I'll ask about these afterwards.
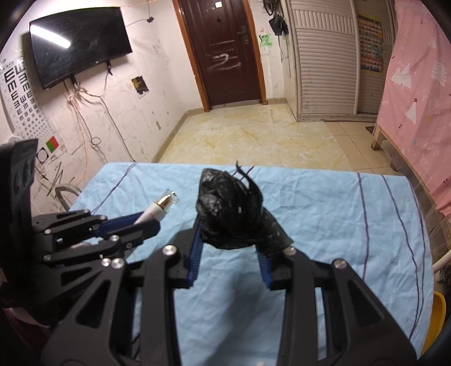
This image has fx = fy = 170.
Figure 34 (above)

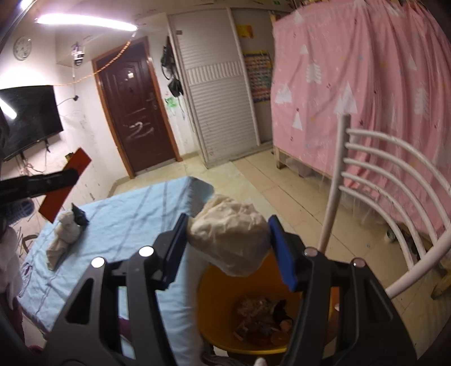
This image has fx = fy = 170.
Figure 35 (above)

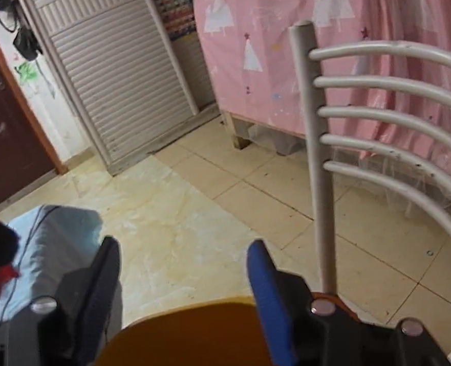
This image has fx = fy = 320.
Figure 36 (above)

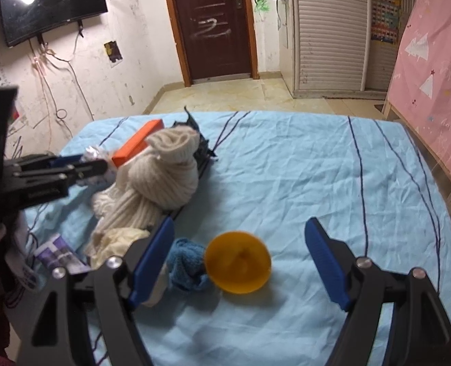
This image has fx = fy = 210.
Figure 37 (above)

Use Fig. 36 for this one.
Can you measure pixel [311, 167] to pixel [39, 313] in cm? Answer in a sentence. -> I get 38.9 centimeters.
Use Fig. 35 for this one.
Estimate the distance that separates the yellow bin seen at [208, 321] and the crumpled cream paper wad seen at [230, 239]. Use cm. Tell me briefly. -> About 29.4 centimeters.
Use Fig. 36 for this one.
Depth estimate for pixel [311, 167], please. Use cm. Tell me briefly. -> 41.5 centimeters or so.
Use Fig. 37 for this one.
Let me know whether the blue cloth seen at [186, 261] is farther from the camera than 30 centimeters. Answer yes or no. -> No.
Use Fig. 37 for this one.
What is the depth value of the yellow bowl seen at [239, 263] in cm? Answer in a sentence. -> The camera is 12.9 centimeters from the yellow bowl seen at [239, 263].
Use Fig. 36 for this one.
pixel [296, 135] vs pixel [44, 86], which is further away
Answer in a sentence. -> That's pixel [44, 86].
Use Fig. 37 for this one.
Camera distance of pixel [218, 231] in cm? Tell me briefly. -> 17.2 centimeters from the camera.
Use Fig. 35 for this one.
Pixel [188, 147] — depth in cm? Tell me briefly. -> Maybe 265.9 centimeters.
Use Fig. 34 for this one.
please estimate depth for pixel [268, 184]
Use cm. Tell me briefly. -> 20.2 centimeters, roughly.
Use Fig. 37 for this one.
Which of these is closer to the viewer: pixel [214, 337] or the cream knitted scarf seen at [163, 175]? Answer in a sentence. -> Pixel [214, 337] is nearer the lens.
